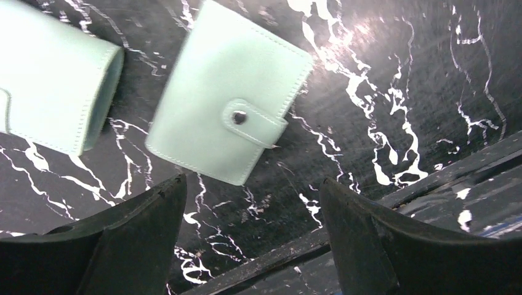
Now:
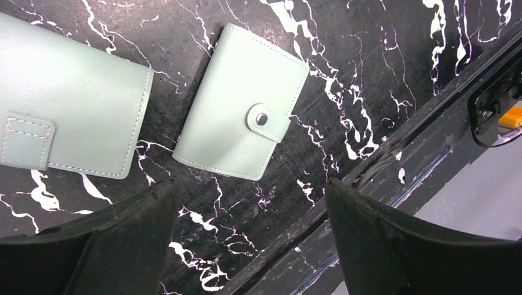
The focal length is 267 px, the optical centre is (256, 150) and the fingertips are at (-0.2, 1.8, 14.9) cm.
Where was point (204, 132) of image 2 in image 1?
[171, 121]
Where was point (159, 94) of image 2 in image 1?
[135, 74]
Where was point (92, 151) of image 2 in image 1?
[45, 123]
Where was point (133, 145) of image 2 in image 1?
[85, 124]
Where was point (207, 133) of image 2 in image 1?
[175, 123]
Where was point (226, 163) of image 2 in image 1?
[197, 160]
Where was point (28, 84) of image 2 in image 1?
out of view
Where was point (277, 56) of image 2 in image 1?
[264, 42]
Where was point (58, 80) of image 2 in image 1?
[15, 49]
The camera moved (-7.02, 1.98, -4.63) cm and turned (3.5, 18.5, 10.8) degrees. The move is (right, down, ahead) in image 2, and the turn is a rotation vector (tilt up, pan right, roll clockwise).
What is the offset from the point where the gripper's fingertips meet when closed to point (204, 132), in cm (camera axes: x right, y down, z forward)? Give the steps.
In image 1: (171, 121)
Lens distortion: small
Without the rotation = (171, 121) rotated by (-3.5, -18.5, -10.8) degrees = (59, 162)
Disparity in x = 59 - 204 = -145 px
Pixels from centre = 59 - 256 = -197 px
Depth = (focal length · move right - pixels from centre · move ahead) / disparity = (267 · (-7.02) - (-197) · (-4.63)) / (-145) = (-1874.34 - 912.11) / (-145) = -2786.45 / (-145) = 19.2 cm
Right of the camera = (x - centre x) · depth / focal length = (204 - 256) · 19.2 / 267 = -3.7 cm
Down from the camera = (y - centre y) · depth / focal length = (132 - 150) · 19.2 / 267 = -1.3 cm
Offset = (right, down, depth) - fingertips = (-3.7, -1.3, 19.2) - (-0.2, 1.8, 14.9) = (-3.5, -3.1, 4.3) cm
Would the fingertips close on that exact spot? no
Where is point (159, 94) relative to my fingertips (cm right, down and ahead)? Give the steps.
In image 1: (135, 74)
Lens distortion: small
Without the rotation = (135, 74) rotated by (-3.5, -18.5, -10.8) degrees = (-3, 114)
Disparity in x = -3 - 159 = -162 px
Pixels from centre = -3 - 256 = -259 px
Depth = (focal length · move right - pixels from centre · move ahead) / disparity = (267 · (-7.02) - (-259) · (-4.63)) / (-162) = (-1874.34 - 1199.17) / (-162) = -3073.51 / (-162) = 19.0 cm
Right of the camera = (x - centre x) · depth / focal length = (159 - 256) · 19.0 / 267 = -6.9 cm
Down from the camera = (y - centre y) · depth / focal length = (94 - 150) · 19.0 / 267 = -4.0 cm
Offset = (right, down, depth) - fingertips = (-6.9, -4.0, 19.0) - (-0.2, 1.8, 14.9) = (-6.7, -5.8, 4.1) cm
Would the fingertips close on that exact spot? no
